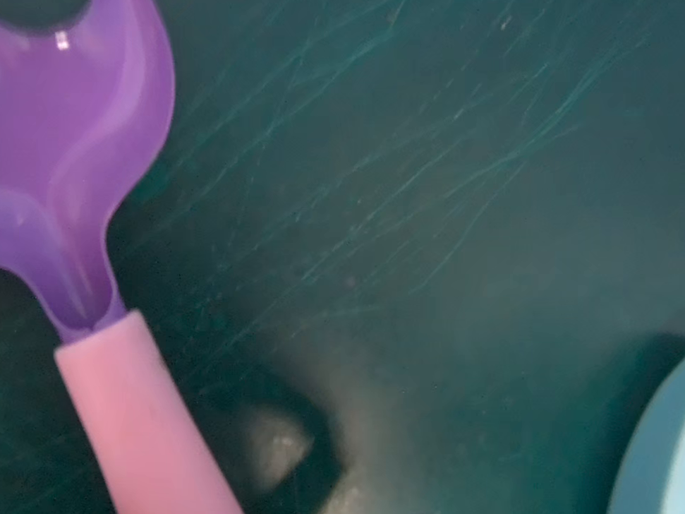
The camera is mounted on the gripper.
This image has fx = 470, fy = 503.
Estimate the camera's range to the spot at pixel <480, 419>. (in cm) 13.3 cm or so.
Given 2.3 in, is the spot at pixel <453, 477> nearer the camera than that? No.
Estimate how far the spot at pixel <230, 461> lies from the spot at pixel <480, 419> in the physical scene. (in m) They're about 0.066 m apart.
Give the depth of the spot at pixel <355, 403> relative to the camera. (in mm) Depth: 118 mm.
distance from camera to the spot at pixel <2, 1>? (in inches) The depth is 3.3 in.
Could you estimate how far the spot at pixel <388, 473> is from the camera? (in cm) It's roughly 12.3 cm from the lens.
